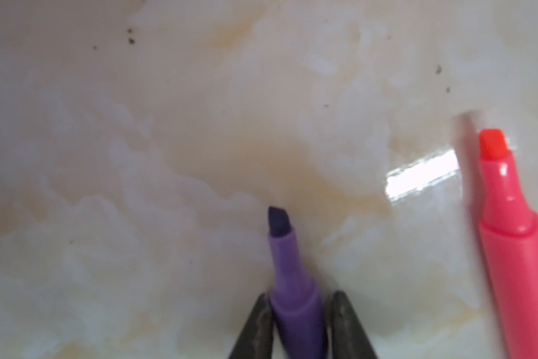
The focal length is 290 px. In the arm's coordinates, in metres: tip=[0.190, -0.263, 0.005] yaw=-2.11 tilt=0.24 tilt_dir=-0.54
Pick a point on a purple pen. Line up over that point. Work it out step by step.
Purple pen: at (295, 293)
Going straight down, the gripper lands at: (302, 306)
Gap right in the picture ≈ -0.002 m
Gap up in the picture ≈ 0.014 m
Picture right, in the arm's axes = (cos(yaw), sin(yaw)) = (cos(-2.11), sin(-2.11)) = (-0.513, -0.858)
Picture up, in the arm's axes = (-sin(yaw), cos(yaw)) = (0.858, -0.513)
Move = gap right * picture right + gap up * picture up = -0.002 * (-0.513, -0.858) + 0.014 * (0.858, -0.513) = (0.013, -0.005) m
Goal = tip + move = (0.190, -0.263) + (0.013, -0.005) = (0.203, -0.268) m
Distance to move = sqrt(0.013^2 + (-0.005)^2) = 0.014 m
Lined up before the move (within 0.02 m)? 0.014 < 0.02, so yes
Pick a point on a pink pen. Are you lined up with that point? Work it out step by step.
Pink pen: at (512, 232)
Going straight down, the gripper lands at: (302, 306)
Gap right in the picture ≈ 0.054 m
Gap up in the picture ≈ 0.033 m
Picture right, in the arm's axes = (cos(yaw), sin(yaw)) = (cos(-2.11), sin(-2.11)) = (-0.513, -0.858)
Picture up, in the arm's axes = (-sin(yaw), cos(yaw)) = (0.858, -0.513)
Move = gap right * picture right + gap up * picture up = 0.054 * (-0.513, -0.858) + 0.033 * (0.858, -0.513) = (0.001, -0.063) m
Goal = tip + move = (0.190, -0.263) + (0.001, -0.063) = (0.191, -0.326) m
Distance to move = sqrt(0.001^2 + (-0.063)^2) = 0.063 m
Lined up (within 0.02 m)? 0.063 >= 0.02, so no
